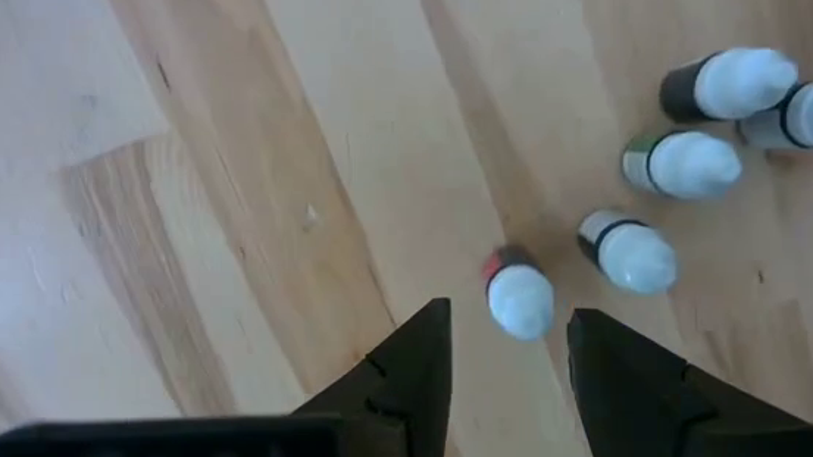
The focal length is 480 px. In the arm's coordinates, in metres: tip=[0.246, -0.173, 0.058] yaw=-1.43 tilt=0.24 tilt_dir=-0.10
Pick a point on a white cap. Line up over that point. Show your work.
White cap: pixel (519, 287)
Where the gripper would land: (511, 310)
Gap right in the picture ≈ 0.003 m
Gap up in the picture ≈ 0.006 m
Picture right, in the arm's axes = (cos(yaw), sin(yaw)) = (cos(-1.43), sin(-1.43)) = (0.140, -0.990)
Picture up, in the arm's axes = (-sin(yaw), cos(yaw)) = (0.990, 0.140)
Move = gap right × picture right + gap up × picture up = 0.003 × (0.140, -0.990) + 0.006 × (0.990, 0.140) = (0.006, -0.002) m
Goal = tip + move = (0.246, -0.173) + (0.006, -0.002) = (0.252, -0.175) m
Distance to move = √(0.006² + (-0.002)²) = 0.006 m
Lined up before the move (within 0.02 m)? 0.006 < 0.02, so yes
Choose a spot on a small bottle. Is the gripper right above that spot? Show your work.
Small bottle: pixel (735, 83)
Where the gripper would land: (511, 310)
Gap right in the picture ≈ 0.054 m
Gap up in the picture ≈ 0.056 m
Picture right, in the arm's axes = (cos(yaw), sin(yaw)) = (cos(-1.43), sin(-1.43)) = (0.140, -0.990)
Picture up, in the arm's axes = (-sin(yaw), cos(yaw)) = (0.990, 0.140)
Move = gap right × picture right + gap up × picture up = 0.054 × (0.140, -0.990) + 0.056 × (0.990, 0.140) = (0.063, -0.046) m
Goal = tip + move = (0.246, -0.173) + (0.063, -0.046) = (0.309, -0.219) m
Distance to move = √(0.063² + (-0.046)²) = 0.078 m
Lined up (within 0.02 m)? 0.078 ≥ 0.02, so no
